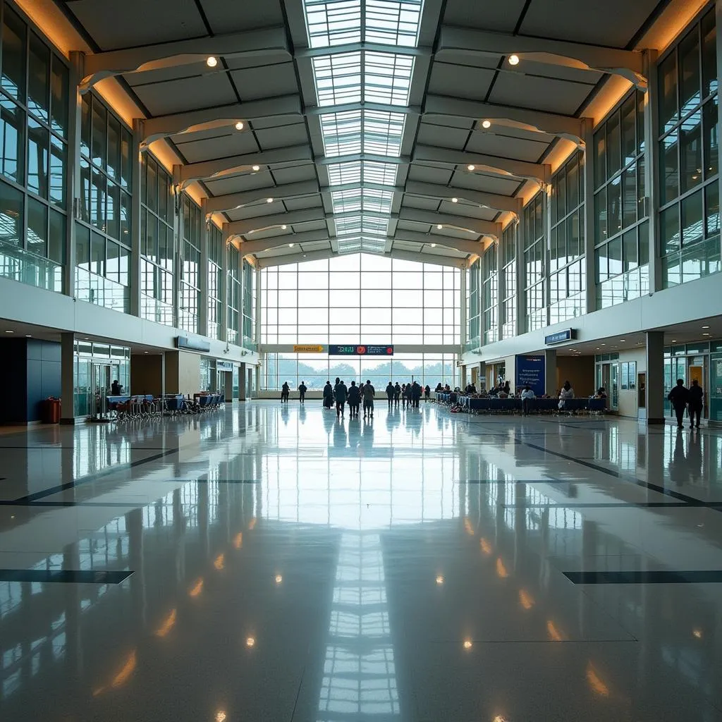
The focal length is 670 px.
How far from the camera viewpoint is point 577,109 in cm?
2491

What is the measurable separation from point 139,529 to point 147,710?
3585mm

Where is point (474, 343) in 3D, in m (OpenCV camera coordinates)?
(8.46, -1.29, 49.97)

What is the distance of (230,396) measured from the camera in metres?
46.3

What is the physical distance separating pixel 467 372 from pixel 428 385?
11.9ft

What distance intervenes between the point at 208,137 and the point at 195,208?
8147mm

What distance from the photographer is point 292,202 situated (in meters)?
39.3

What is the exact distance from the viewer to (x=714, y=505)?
7324 millimetres

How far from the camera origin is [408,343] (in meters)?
55.6

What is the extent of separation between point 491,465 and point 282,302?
4551 centimetres

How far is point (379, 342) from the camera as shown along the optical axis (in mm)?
55469

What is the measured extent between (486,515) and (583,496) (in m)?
1.78

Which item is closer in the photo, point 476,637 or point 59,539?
point 476,637

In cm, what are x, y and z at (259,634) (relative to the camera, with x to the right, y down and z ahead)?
(-54, 144, 352)

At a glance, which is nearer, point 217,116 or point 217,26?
point 217,26

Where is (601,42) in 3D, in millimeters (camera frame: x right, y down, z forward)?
(7009, -9267, 19453)

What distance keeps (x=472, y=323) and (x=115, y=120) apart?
111 feet

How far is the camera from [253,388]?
55.7 m

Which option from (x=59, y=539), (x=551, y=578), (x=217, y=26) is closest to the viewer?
(x=551, y=578)

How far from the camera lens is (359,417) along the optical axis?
2772 centimetres

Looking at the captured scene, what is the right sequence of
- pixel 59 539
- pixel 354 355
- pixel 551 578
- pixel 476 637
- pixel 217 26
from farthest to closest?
1. pixel 354 355
2. pixel 217 26
3. pixel 59 539
4. pixel 551 578
5. pixel 476 637

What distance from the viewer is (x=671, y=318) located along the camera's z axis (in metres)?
18.5

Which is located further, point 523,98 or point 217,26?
point 523,98
